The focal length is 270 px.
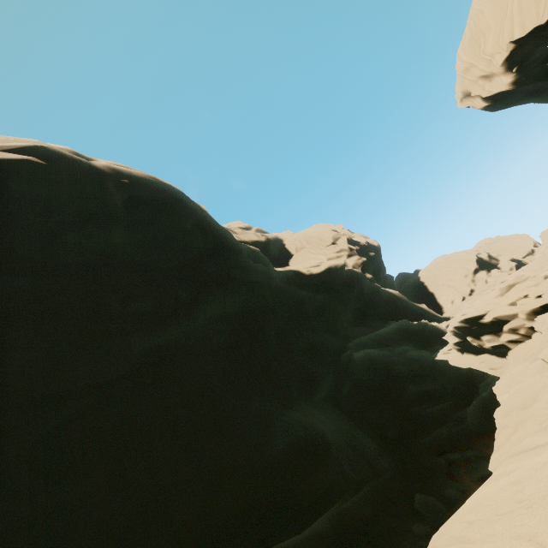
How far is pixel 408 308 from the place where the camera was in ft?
142

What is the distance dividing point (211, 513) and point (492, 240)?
91679mm

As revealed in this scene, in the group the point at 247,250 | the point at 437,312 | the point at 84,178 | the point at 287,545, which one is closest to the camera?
the point at 287,545

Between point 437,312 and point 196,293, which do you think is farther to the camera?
point 437,312

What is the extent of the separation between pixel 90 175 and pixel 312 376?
77.9ft

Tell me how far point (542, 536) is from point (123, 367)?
18.3m

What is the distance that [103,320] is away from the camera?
1641 centimetres

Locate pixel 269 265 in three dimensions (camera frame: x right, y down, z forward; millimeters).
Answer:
(-628, -1200, 36562)

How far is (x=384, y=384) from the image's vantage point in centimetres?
2156

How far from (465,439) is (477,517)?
25.4 meters

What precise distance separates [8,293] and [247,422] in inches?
578

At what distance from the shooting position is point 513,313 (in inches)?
475

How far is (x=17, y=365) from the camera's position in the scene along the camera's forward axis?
41.9 feet

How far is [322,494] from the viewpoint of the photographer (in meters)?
13.4

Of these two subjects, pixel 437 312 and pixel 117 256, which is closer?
pixel 117 256

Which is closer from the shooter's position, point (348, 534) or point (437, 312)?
point (348, 534)

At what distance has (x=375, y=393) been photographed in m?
21.8

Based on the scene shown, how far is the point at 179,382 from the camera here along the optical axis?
17.2 meters

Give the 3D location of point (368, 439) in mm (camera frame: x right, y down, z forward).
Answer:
(6890, 12065, 19953)

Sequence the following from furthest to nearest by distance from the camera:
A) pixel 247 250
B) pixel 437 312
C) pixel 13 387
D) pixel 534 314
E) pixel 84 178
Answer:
1. pixel 437 312
2. pixel 247 250
3. pixel 84 178
4. pixel 13 387
5. pixel 534 314

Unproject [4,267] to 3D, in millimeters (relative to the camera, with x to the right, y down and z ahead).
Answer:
(-15042, -359, 15305)

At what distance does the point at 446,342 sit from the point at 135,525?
28.3 metres

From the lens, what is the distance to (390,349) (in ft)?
81.5
